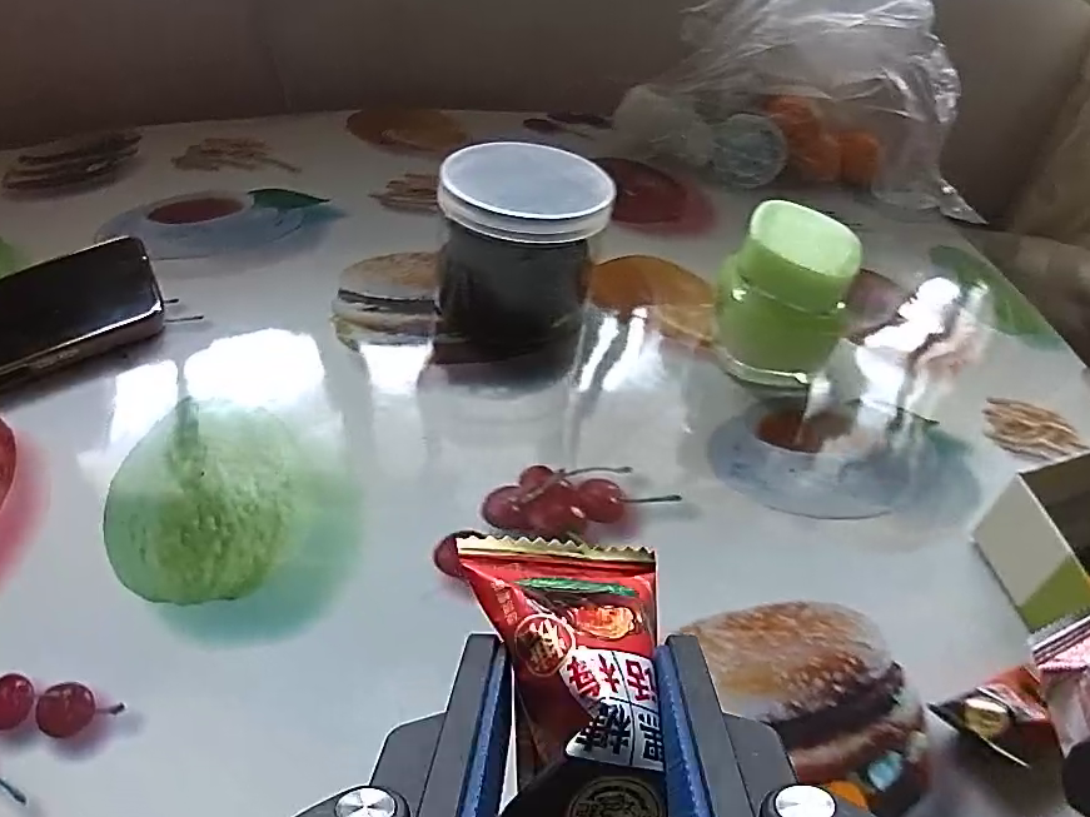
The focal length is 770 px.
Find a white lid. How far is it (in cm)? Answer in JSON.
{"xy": [506, 192], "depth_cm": 28.2}
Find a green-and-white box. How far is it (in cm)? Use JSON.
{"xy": [1028, 513], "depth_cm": 24.7}
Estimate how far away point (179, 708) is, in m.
0.185
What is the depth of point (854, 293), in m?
0.391
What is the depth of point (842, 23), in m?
0.376
